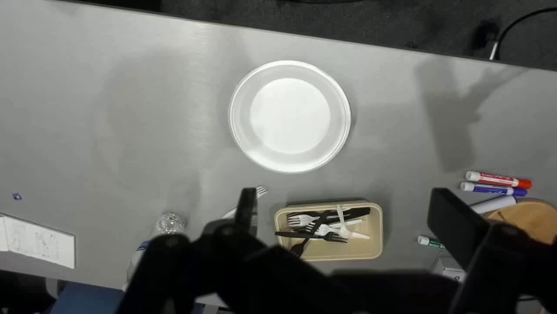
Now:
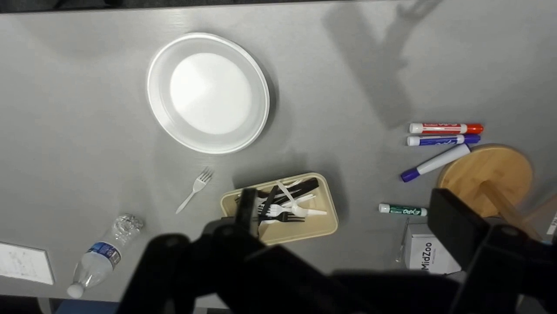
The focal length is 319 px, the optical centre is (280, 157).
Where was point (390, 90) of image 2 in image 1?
[458, 138]
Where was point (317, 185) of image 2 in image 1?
[368, 212]
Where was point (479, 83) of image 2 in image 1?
[539, 145]
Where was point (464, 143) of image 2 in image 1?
[512, 195]
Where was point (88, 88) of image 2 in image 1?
[168, 91]
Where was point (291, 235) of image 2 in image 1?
[333, 255]
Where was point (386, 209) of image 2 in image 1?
[425, 242]
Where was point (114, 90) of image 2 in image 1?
[194, 97]
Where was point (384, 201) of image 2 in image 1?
[425, 234]
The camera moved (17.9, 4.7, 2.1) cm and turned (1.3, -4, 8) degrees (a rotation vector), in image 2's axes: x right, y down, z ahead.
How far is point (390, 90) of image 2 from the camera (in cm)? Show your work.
Same point in image 1: (458, 138)
Lens distortion: small
Corrected for the turn = (458, 138) rotated by (-1.3, 4, -8) degrees = (484, 117)
Disparity in x = 484 - 390 = 94 px
Pixels from centre = 484 - 280 = 204 px
Depth = (focal length * move right - pixels from centre * move ahead) / disparity = (319 * 17.9 - 204 * 2.1) / 94 = (5710.1 - 428.4) / 94 = 5281.7 / 94 = 56.2 cm
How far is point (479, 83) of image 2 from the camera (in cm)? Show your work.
Same point in image 1: (539, 145)
Lens distortion: small
Corrected for the turn = (539, 145) rotated by (-1.3, 4, -8) degrees = (574, 112)
Disparity in x = 574 - 479 = 95 px
Pixels from centre = 574 - 280 = 294 px
Depth = (focal length * move right - pixels from centre * move ahead) / disparity = (319 * 17.9 - 294 * 2.1) / 95 = (5710.1 - 617.4) / 95 = 5092.7 / 95 = 53.6 cm
